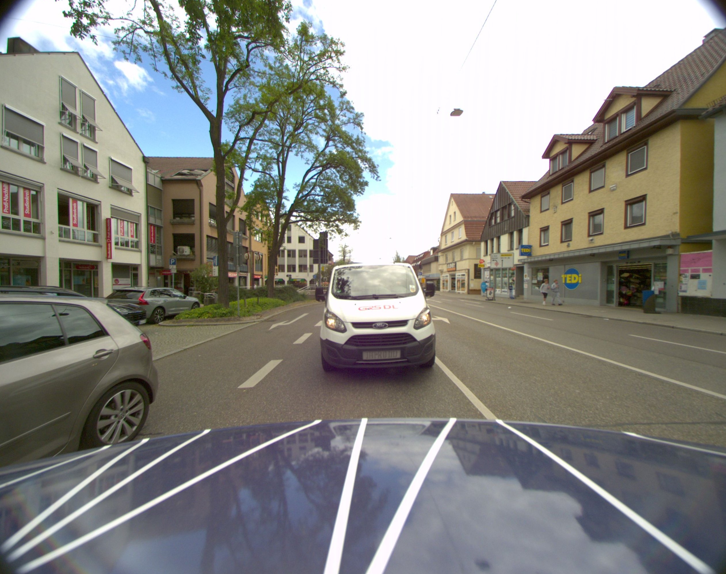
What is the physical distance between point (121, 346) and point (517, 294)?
2685 cm

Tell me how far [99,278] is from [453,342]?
76.0ft

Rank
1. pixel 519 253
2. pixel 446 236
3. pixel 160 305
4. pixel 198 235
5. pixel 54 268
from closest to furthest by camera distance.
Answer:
pixel 160 305
pixel 54 268
pixel 519 253
pixel 198 235
pixel 446 236

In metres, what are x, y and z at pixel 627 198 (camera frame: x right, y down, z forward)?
(13.94, -4.65, 13.69)

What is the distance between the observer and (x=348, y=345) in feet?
12.3

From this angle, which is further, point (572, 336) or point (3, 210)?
point (3, 210)

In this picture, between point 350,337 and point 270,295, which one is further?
point 270,295

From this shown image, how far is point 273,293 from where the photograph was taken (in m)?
18.6

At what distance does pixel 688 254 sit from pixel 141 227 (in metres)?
33.5

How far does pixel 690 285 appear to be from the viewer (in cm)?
1096

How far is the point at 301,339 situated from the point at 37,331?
6.28 meters

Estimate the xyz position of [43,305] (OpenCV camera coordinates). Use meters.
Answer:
(-10.12, 0.60, 8.38)

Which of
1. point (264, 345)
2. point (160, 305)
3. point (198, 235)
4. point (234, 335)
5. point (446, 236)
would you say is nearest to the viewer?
point (264, 345)

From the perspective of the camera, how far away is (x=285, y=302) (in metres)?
18.0

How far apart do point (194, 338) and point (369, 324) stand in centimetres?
764

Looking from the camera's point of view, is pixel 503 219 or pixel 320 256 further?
pixel 503 219

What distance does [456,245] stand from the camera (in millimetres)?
37614

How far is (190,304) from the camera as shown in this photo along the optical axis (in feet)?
47.1

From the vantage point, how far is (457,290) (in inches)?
1526

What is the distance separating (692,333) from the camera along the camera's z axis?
8230 millimetres

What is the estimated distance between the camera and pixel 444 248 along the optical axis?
1762 inches

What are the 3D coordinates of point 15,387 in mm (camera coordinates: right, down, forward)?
(-2459, 712, 1870)

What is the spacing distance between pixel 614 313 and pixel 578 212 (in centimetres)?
752
